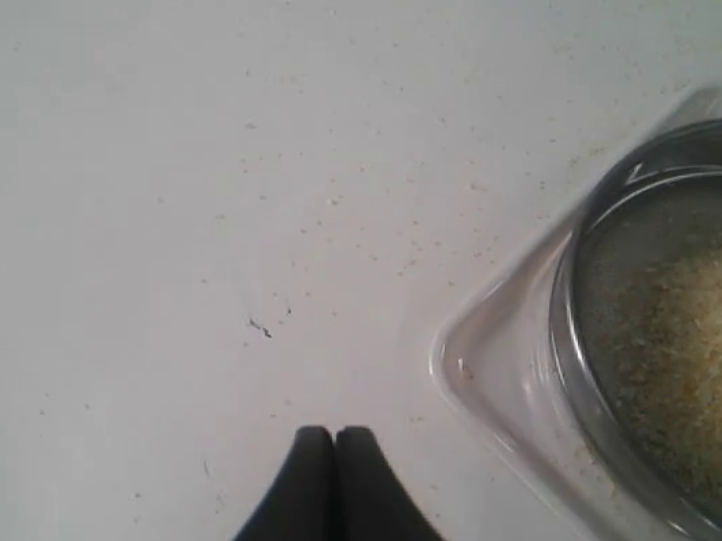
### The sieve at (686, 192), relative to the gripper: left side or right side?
Easy: right.

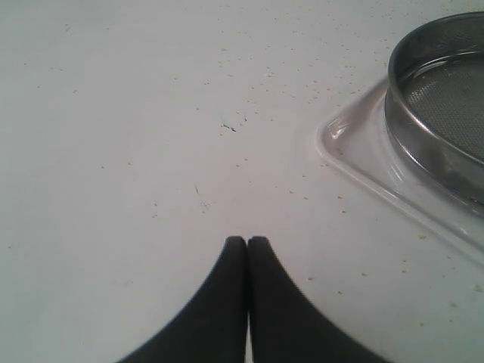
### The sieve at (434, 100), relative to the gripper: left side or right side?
Easy: right.

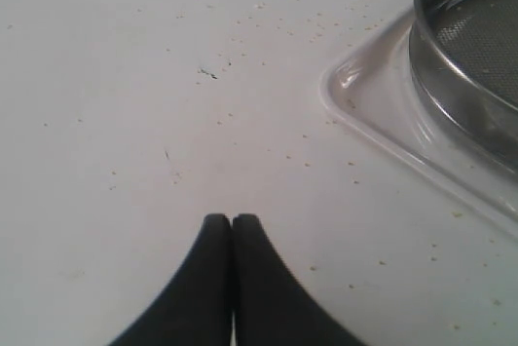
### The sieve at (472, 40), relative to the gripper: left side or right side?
Easy: right.

